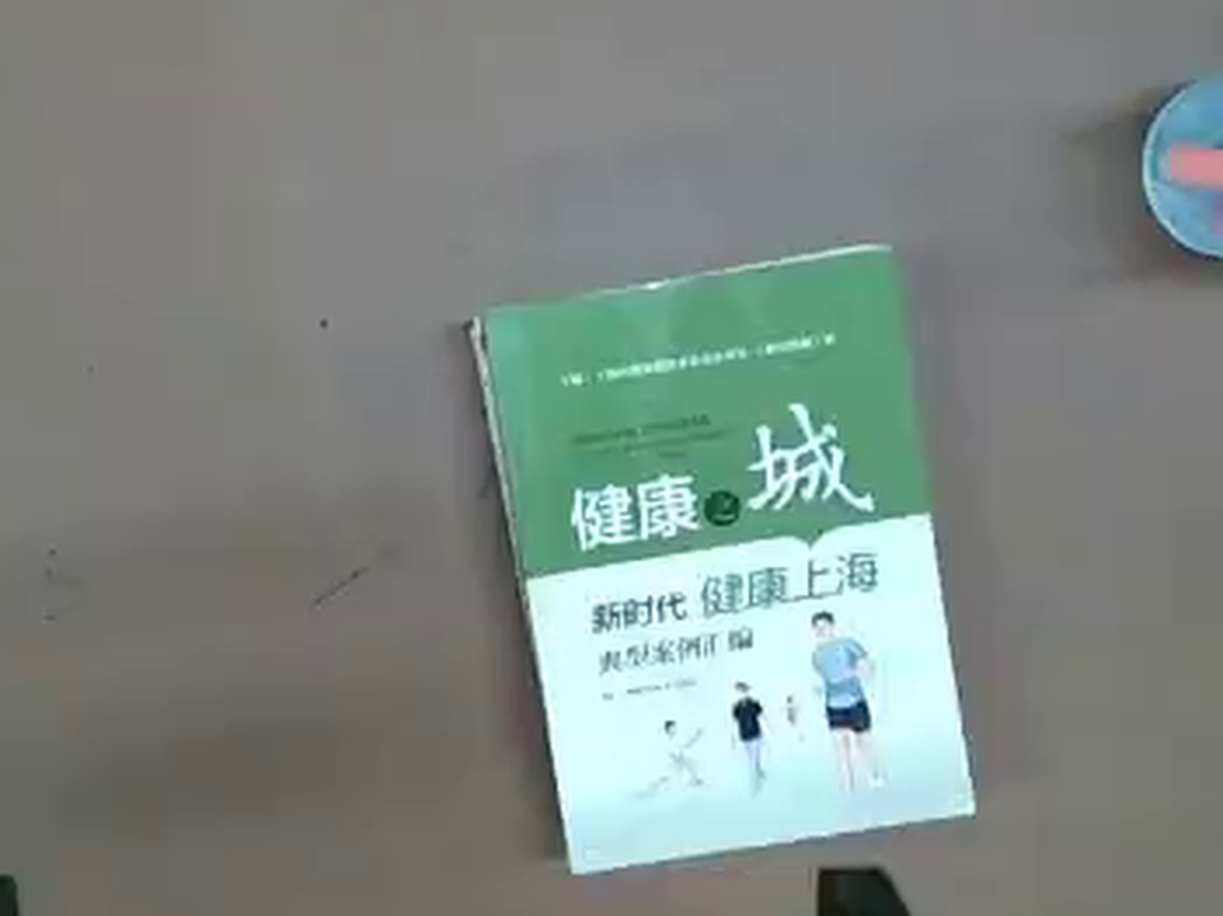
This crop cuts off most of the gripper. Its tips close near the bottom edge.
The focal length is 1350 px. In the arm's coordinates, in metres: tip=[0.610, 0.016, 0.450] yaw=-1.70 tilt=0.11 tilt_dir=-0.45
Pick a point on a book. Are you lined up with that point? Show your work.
Book: pixel (705, 437)
Going straight down, the gripper lands at: (457, 519)
Error right in the image: about 0.103 m
Error up in the image: about 0.037 m
Image right, in the arm's axes = (cos(yaw), sin(yaw)) = (cos(-1.70), sin(-1.70)) = (-0.129, -0.992)
Image up, in the arm's axes = (-sin(yaw), cos(yaw)) = (0.992, -0.129)
Move = error right * image right + error up * image up = 0.103 * (-0.129, -0.992) + 0.037 * (0.992, -0.129) = (0.023, -0.107) m
Goal = tip + move = (0.610, 0.016) + (0.023, -0.107) = (0.633, -0.091) m
Length of the move = sqrt(0.023^2 + (-0.107)^2) = 0.109 m
Lined up (within 0.02 m)? 0.109 >= 0.02, so no
